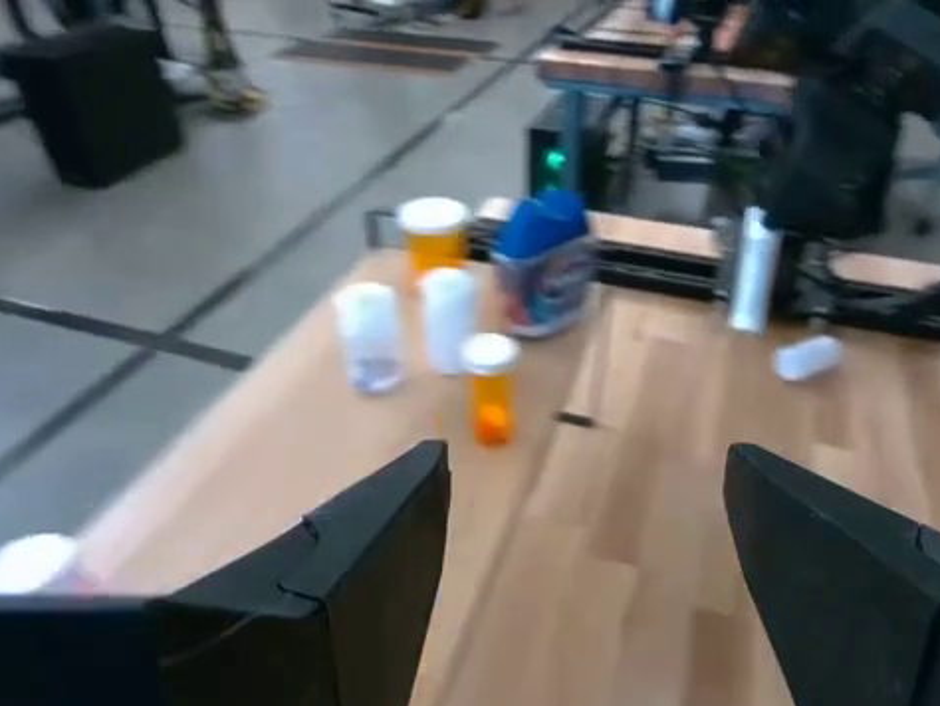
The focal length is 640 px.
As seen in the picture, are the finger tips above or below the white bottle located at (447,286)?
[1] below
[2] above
[1]

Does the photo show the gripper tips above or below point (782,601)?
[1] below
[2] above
[2]

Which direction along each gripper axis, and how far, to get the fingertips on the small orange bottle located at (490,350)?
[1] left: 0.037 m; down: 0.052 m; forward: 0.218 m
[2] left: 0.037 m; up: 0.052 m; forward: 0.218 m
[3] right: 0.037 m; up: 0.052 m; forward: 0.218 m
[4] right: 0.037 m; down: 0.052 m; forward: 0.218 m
[1]

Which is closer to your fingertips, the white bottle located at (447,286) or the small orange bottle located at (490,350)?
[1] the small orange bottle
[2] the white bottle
[1]

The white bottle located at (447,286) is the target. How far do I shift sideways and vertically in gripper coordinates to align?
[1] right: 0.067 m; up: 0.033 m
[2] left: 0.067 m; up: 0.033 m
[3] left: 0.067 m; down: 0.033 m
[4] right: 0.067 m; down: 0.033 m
[3]

